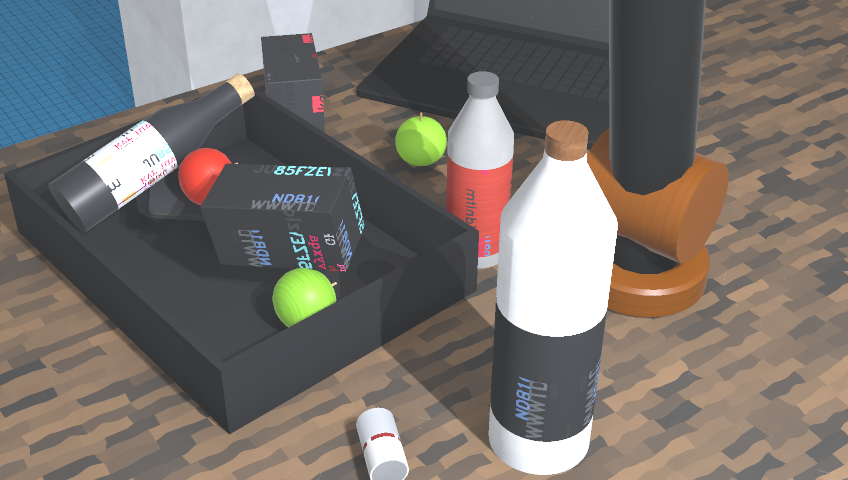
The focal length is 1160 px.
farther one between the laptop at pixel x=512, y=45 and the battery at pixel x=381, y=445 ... laptop
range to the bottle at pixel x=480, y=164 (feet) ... 3.7
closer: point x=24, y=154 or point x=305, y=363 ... point x=305, y=363
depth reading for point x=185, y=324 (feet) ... 3.7
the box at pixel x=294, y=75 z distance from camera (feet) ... 4.5
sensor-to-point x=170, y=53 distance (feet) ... 8.2
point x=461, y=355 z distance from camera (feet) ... 3.6
